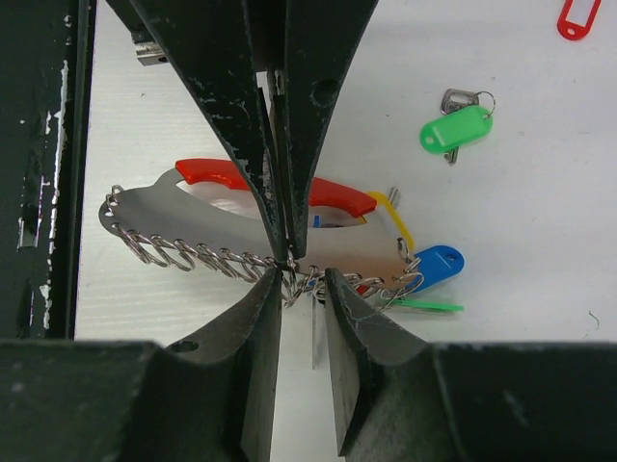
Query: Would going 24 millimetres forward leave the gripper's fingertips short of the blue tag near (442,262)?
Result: yes
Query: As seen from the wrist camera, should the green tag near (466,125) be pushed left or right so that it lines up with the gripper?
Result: left
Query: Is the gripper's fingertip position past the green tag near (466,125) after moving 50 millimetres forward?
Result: no
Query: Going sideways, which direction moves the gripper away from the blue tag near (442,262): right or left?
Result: left
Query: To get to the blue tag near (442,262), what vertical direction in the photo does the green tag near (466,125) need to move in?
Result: down
